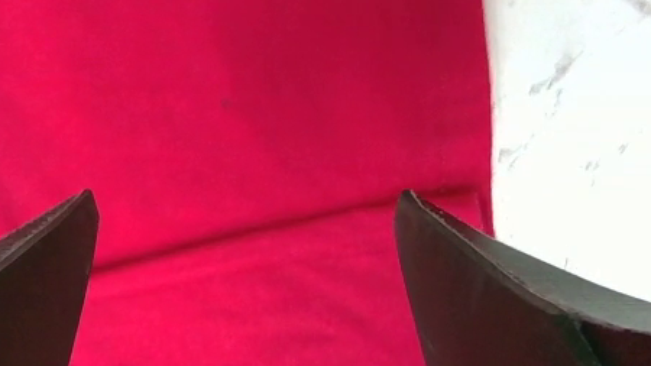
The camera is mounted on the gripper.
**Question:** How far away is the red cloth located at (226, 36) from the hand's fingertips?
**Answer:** The gap is 0.077 metres.

